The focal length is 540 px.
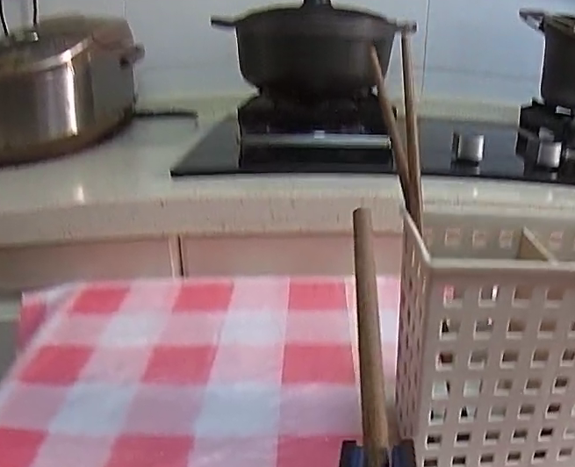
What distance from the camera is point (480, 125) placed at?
90.6 cm

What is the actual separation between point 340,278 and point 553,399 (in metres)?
0.323

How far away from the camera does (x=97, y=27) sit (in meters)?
0.783

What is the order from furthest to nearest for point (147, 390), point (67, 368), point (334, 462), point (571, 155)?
point (571, 155)
point (67, 368)
point (147, 390)
point (334, 462)

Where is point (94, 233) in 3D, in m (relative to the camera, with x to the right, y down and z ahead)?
(-0.202, -0.006, 0.543)

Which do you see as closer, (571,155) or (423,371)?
(423,371)

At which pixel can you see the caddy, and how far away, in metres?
(521,363), 0.249 metres

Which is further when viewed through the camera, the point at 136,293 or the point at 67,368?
the point at 136,293

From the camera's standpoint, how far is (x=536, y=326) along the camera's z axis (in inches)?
9.47

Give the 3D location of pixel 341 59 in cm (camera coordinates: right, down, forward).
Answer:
(6.5, -23.6, 70.4)

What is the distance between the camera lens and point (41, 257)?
0.571m

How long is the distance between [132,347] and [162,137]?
47.6 centimetres

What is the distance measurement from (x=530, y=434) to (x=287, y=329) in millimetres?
248

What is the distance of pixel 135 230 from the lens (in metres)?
0.541

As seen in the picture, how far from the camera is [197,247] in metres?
0.566

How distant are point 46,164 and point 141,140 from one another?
0.168 meters

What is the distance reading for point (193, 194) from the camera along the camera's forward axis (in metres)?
0.537

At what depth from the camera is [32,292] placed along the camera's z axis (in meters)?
0.583
